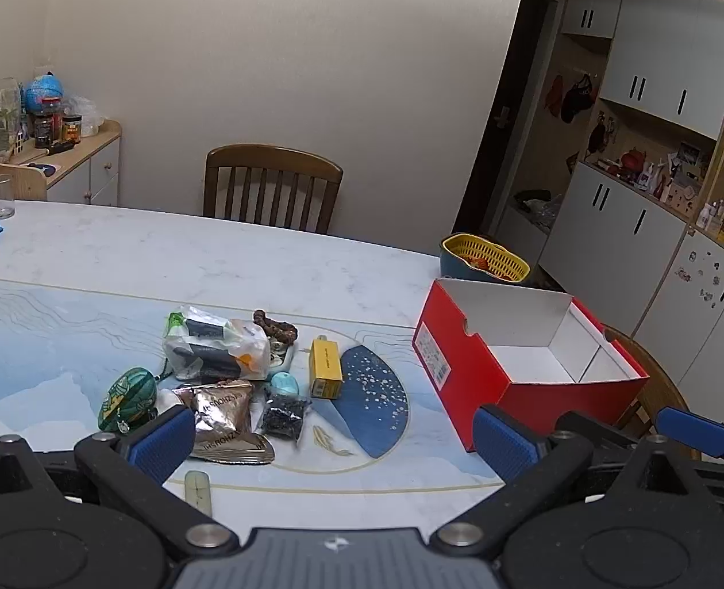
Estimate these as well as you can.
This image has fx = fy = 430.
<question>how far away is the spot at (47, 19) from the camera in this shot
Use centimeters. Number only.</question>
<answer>94.4</answer>
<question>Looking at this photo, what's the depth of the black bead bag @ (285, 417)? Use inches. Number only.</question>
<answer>16.5</answer>
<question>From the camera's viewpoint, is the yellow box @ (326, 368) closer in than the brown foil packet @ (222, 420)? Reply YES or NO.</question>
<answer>NO</answer>
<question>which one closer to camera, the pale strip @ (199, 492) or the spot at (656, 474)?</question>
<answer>spot at (656, 474)</answer>
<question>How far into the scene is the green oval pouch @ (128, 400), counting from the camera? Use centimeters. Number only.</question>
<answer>33.3</answer>
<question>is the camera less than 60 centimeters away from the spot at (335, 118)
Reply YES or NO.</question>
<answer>NO</answer>
